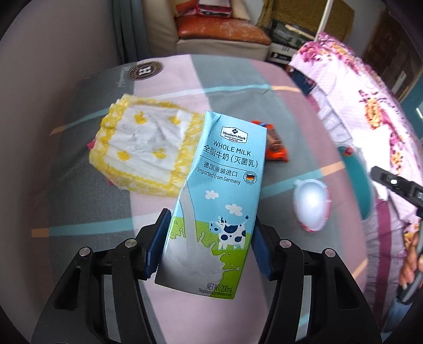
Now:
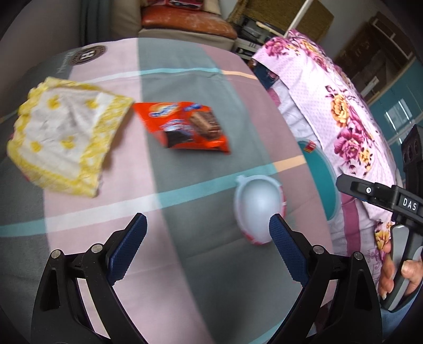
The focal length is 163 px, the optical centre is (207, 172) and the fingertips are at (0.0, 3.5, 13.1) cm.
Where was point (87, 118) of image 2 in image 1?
[174, 133]
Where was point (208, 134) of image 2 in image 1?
[273, 147]
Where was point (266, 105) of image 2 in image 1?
[311, 117]
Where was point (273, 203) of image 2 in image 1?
[321, 201]
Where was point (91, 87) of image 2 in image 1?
[170, 105]
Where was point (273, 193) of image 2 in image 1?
[320, 193]
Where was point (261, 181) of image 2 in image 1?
[312, 184]
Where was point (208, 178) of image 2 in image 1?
[273, 182]
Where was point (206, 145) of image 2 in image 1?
[272, 156]
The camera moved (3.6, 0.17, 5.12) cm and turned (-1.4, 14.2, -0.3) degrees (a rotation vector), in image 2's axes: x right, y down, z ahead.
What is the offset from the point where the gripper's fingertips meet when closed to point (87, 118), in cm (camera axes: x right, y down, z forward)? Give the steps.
Same point in image 1: (174, 133)
Lens distortion: too large to triangulate
Estimated depth ≈ 12.7 cm
Right of the camera ≈ -12.3 cm
Down from the camera ≈ -5.5 cm
From the fingertips = (right, down, depth) − fingertips = (-12.3, -5.5, 12.7) − (0.0, 3.5, 13.1) = (-12.3, -9.0, -0.4) cm
Is that point where the fingertips would close? no
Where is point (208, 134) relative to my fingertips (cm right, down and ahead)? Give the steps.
Same point in image 1: (273, 147)
Lens distortion: too large to triangulate
Estimated depth ≈ 17.3 cm
Right of the camera = (x − centre x) × depth / focal length = (208 − 207) × 17.3 / 163 = 0.1 cm
Down from the camera = (y − centre y) × depth / focal length = (134 − 172) × 17.3 / 163 = -4.0 cm
From the fingertips = (right, down, depth) − fingertips = (0.1, -4.0, 17.3) − (0.0, 3.5, 13.1) = (0.1, -7.5, 4.2) cm
Is that point where the fingertips would close? no
